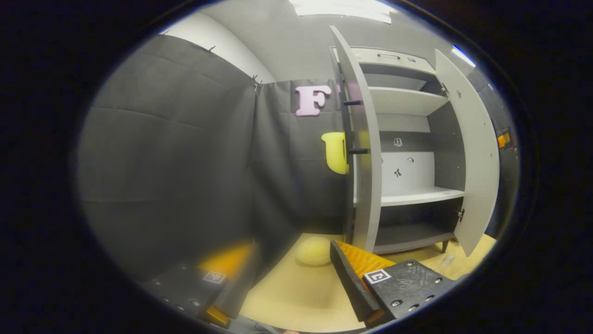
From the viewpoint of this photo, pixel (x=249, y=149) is 102.6 cm away.
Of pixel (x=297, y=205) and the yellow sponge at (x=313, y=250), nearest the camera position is the yellow sponge at (x=313, y=250).
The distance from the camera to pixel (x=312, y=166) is 90.8 cm.
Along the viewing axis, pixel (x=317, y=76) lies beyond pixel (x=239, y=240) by 202.8 cm.
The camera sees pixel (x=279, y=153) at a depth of 96.5 cm.
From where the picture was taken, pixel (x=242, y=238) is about 84.9 cm away.
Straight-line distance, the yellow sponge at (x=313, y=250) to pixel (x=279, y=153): 68.6 cm.
